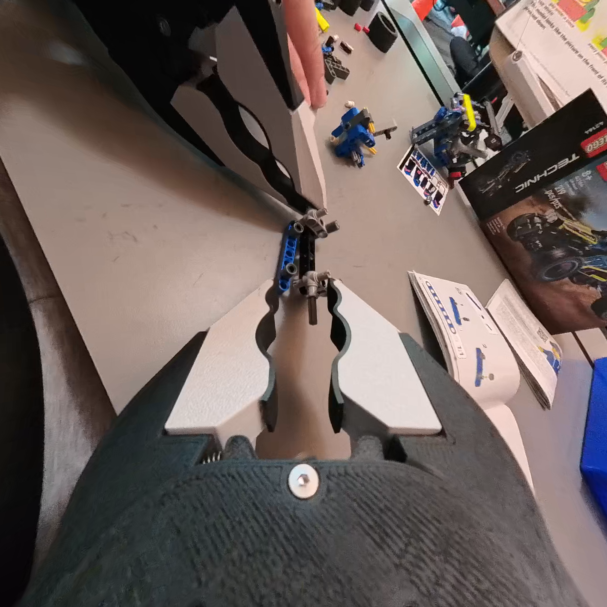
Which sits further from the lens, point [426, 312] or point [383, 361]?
point [426, 312]

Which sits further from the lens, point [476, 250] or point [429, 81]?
point [429, 81]

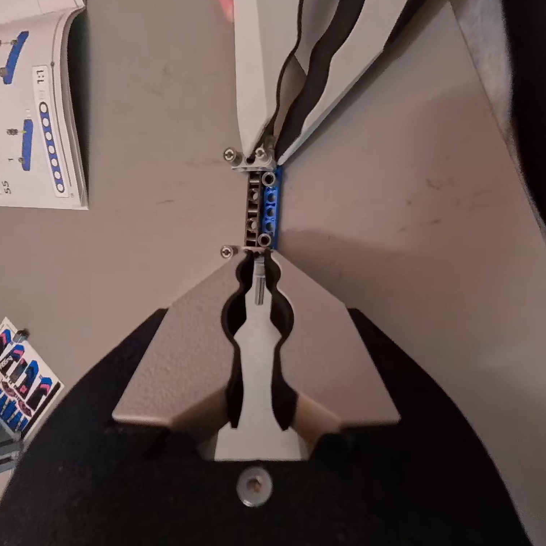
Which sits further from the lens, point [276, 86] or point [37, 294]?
point [37, 294]

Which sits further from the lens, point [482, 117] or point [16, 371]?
point [16, 371]

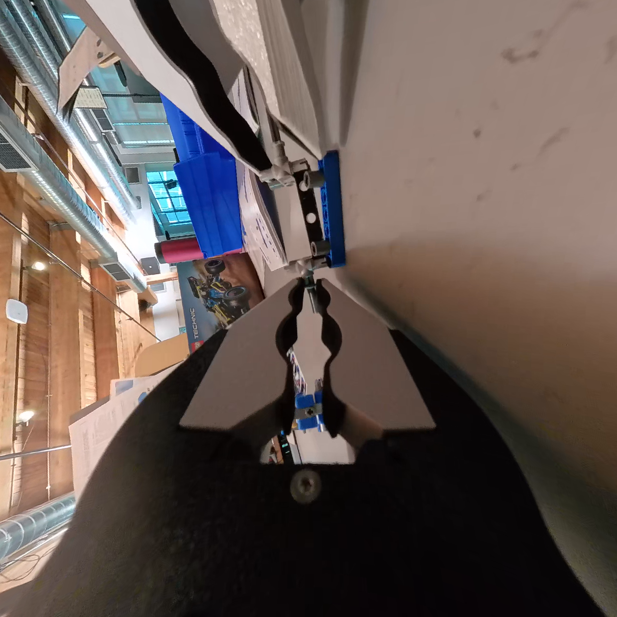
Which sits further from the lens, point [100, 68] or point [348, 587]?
point [100, 68]

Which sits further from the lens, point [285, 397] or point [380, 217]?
point [380, 217]

